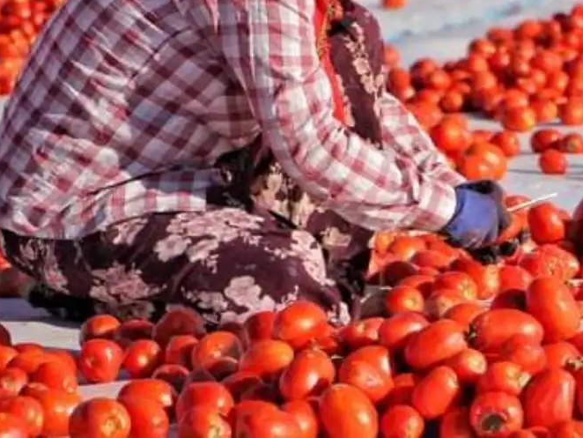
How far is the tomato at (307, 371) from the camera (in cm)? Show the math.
Edge pixels: (281, 375), (336, 375)
Physical span ≈ 10.0 cm
Span in pixels = 336 - 281 = 55 px
Focal length ≈ 3360 px
Distance from the camera = focal length · physical span / span in pixels = 3360 · 10.0 / 55 = 610.9 cm
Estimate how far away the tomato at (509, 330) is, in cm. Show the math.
Edge pixels: (469, 339), (541, 325)
Physical span ≈ 13.8 cm
Span in pixels = √((541 - 469)² + (339 - 325)²) = 73 px
Distance from the camera = focal length · physical span / span in pixels = 3360 · 13.8 / 73 = 635.2 cm
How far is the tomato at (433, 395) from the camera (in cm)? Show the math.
Edge pixels: (455, 372), (417, 410)
Physical span ≈ 9.7 cm
Span in pixels = √((455 - 417)² + (410 - 372)²) = 54 px
Distance from the camera = focal length · physical span / span in pixels = 3360 · 9.7 / 54 = 603.6 cm
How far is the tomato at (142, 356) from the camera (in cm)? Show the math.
Edge pixels: (142, 338), (142, 377)
Physical span ≈ 8.2 cm
Span in pixels = 377 - 338 = 39 px
Distance from the camera = focal length · physical span / span in pixels = 3360 · 8.2 / 39 = 706.5 cm
